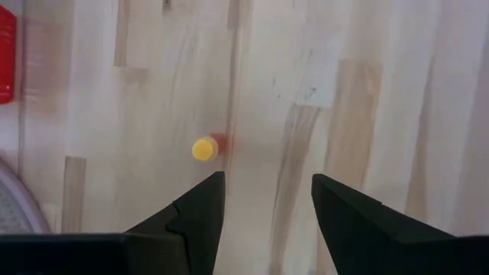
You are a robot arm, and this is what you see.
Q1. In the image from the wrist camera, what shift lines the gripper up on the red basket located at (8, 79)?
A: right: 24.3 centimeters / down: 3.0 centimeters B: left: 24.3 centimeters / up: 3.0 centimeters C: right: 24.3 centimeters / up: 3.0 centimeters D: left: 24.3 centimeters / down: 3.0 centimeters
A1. B

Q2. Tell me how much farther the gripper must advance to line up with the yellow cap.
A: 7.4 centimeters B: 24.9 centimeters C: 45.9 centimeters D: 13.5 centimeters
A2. A

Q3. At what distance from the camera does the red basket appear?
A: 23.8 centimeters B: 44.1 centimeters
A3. A

